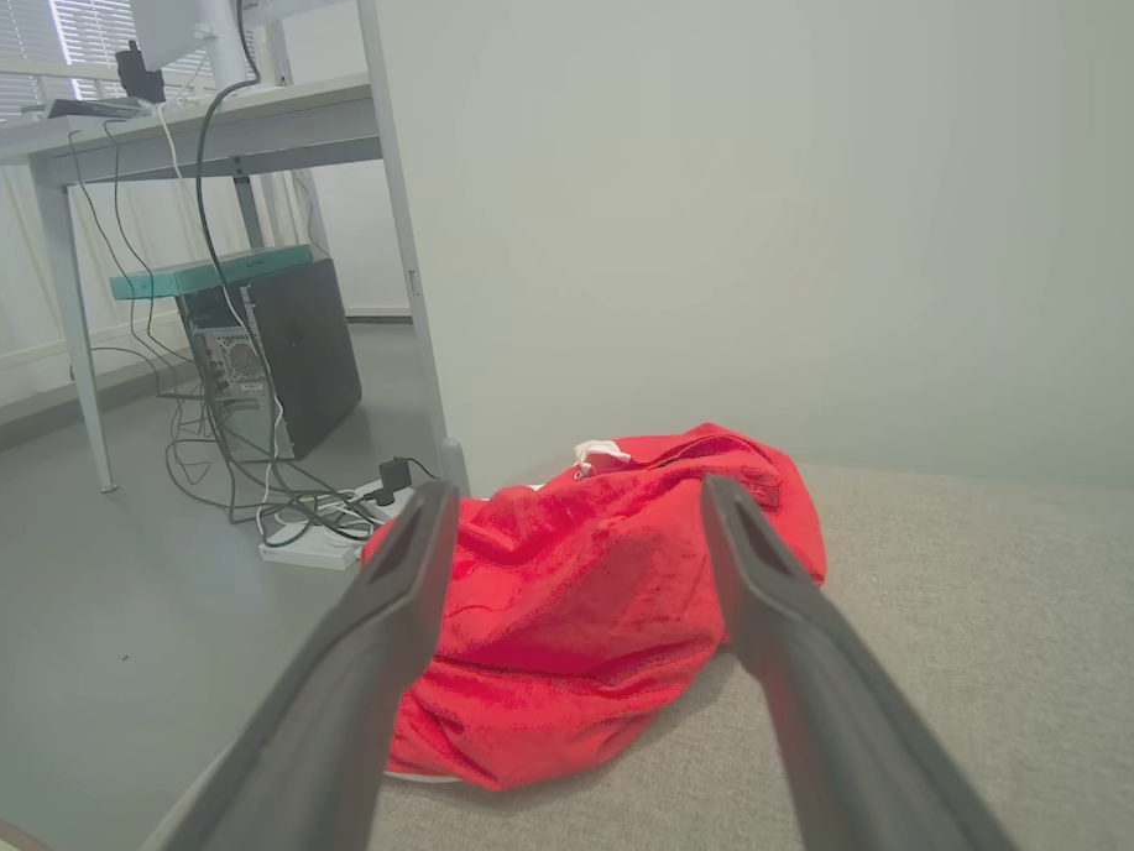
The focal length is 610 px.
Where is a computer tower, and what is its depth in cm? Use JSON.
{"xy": [286, 299], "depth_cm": 160.8}
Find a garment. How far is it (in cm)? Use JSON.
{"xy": [583, 619], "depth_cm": 24.6}
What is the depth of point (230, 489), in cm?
149.0
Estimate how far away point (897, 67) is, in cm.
59.9
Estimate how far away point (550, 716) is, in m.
0.244
